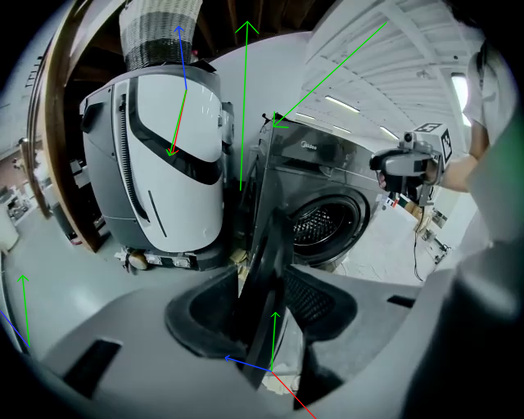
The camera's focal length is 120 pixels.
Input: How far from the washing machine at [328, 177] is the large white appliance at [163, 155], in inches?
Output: 21.9 in.
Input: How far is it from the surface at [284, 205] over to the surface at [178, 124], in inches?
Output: 18.3 in.
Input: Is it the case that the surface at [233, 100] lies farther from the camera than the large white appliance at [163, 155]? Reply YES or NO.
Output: YES.
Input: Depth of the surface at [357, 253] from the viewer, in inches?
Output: 54.4 in.
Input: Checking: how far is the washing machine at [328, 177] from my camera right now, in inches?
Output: 14.0 in.
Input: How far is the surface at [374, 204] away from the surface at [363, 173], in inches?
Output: 7.5 in.
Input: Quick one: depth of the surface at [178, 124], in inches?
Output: 12.8 in.
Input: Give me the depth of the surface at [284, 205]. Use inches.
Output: 16.1 in.
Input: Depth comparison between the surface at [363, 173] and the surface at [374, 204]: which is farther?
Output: The surface at [374, 204].
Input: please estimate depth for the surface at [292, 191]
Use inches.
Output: 15.1 in.
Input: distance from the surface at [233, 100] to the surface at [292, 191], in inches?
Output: 63.1 in.
